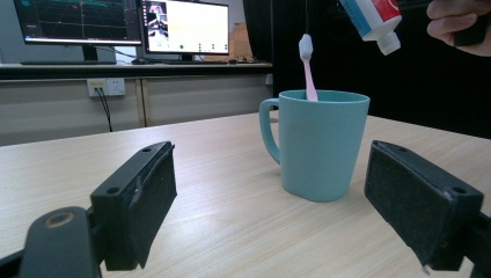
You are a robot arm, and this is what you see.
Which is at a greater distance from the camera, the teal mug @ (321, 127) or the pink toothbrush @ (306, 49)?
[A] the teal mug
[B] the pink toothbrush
B
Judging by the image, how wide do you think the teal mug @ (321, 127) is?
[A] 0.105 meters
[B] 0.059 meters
A
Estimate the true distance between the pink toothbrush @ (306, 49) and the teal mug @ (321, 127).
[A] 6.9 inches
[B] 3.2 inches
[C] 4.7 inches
C
